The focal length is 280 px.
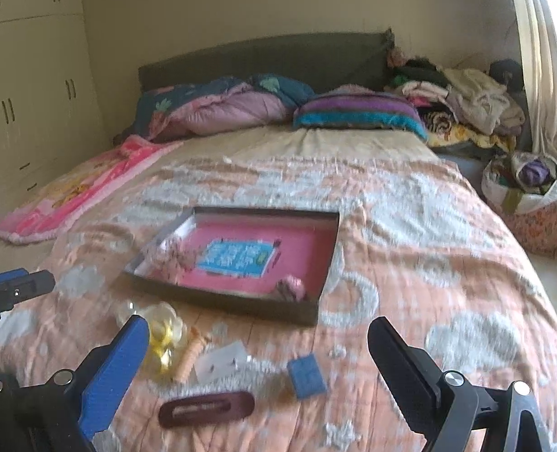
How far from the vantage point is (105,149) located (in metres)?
2.578

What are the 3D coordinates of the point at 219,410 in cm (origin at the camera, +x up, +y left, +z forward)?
(-17.5, 5.4, 21.7)

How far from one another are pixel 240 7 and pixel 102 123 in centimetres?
189.9

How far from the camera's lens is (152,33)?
197.3 centimetres

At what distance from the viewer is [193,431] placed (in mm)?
210

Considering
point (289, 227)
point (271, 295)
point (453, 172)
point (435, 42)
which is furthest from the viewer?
point (435, 42)

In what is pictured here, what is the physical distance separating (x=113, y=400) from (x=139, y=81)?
2930mm

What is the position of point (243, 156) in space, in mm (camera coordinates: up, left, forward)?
(246, 120, 952)

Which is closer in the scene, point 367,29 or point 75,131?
point 367,29

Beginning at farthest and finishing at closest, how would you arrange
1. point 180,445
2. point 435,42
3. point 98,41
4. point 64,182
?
point 98,41
point 435,42
point 64,182
point 180,445

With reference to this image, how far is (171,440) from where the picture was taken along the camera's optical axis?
0.201 m

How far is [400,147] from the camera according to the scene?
93.3 centimetres

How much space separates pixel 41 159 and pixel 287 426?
2738 mm

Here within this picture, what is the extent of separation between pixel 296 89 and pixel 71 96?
7.556 ft

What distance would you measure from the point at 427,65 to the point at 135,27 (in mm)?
2586

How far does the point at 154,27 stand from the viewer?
1.944 m

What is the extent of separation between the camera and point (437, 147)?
4.532 ft

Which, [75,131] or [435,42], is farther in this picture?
[75,131]

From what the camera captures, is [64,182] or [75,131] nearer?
[64,182]

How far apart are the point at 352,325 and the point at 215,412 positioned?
0.183 metres

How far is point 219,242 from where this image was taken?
492 mm

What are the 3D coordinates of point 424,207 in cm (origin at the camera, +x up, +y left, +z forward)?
(4.2, -31.2, 53.6)

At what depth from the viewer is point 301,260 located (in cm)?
42.1
